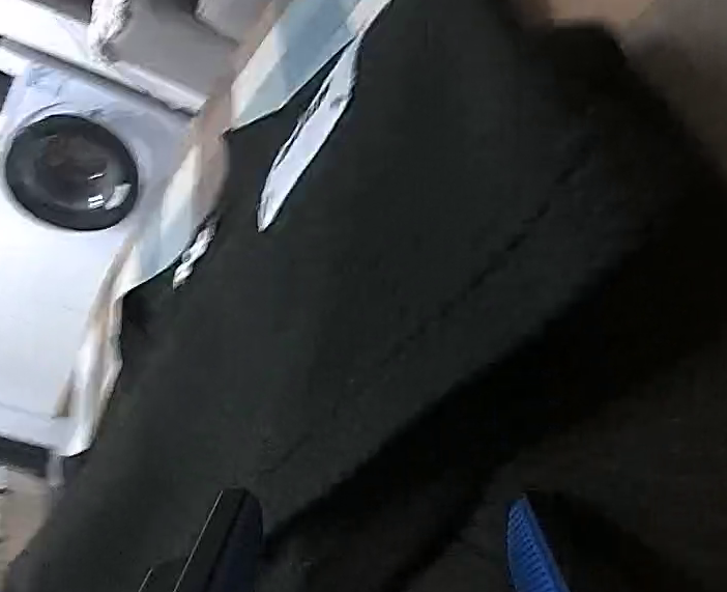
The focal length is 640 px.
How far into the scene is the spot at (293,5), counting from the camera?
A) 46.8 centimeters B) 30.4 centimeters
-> A) 46.8 centimeters
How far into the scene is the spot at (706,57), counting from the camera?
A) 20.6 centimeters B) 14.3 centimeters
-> B) 14.3 centimeters
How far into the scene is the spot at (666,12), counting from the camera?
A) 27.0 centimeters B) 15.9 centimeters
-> B) 15.9 centimeters
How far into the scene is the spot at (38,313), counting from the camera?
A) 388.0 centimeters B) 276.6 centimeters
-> B) 276.6 centimeters
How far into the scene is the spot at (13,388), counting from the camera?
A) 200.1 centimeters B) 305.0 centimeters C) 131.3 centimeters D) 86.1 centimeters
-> B) 305.0 centimeters
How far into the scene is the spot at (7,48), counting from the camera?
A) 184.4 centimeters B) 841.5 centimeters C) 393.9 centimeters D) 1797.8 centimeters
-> A) 184.4 centimeters
